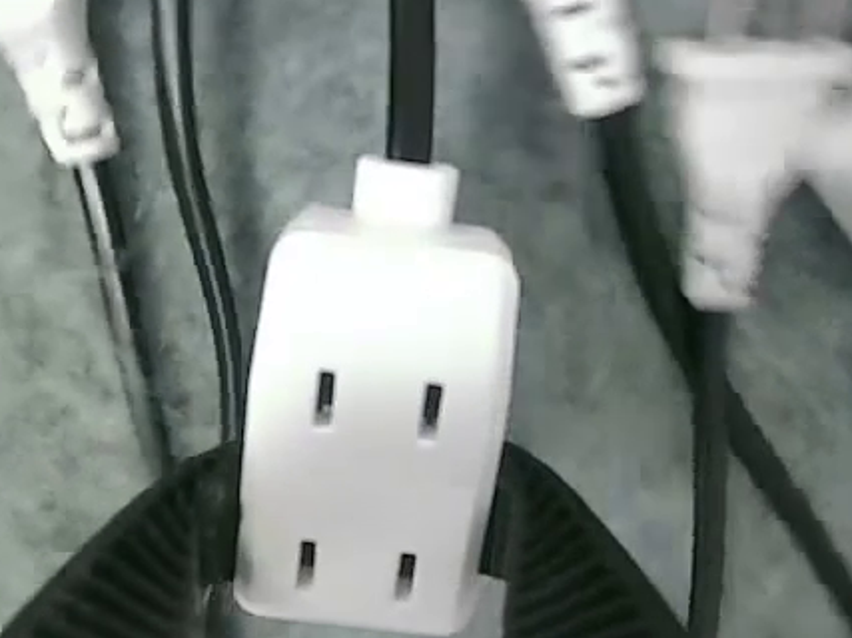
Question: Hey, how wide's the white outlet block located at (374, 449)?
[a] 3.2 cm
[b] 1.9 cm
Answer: [a] 3.2 cm

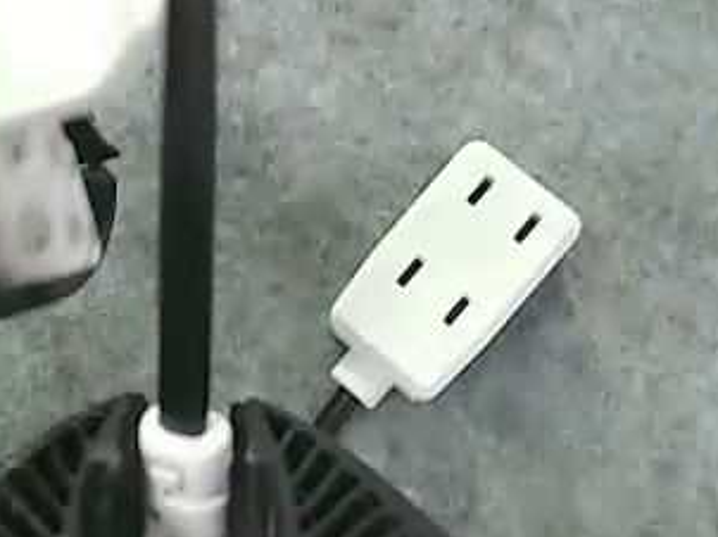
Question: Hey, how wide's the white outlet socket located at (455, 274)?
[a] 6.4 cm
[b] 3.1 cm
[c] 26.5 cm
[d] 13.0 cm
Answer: [b] 3.1 cm

